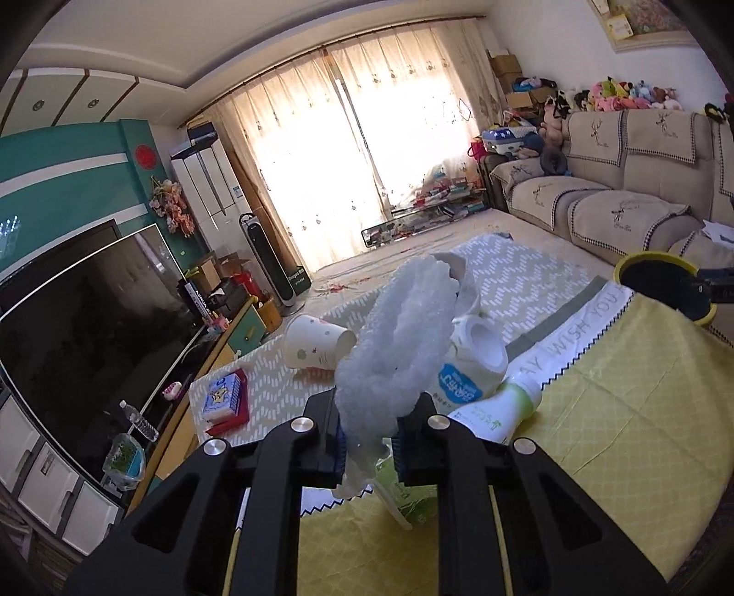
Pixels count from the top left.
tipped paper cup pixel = (317, 344)
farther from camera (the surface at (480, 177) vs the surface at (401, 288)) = the surface at (480, 177)
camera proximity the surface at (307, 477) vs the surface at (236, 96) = the surface at (307, 477)
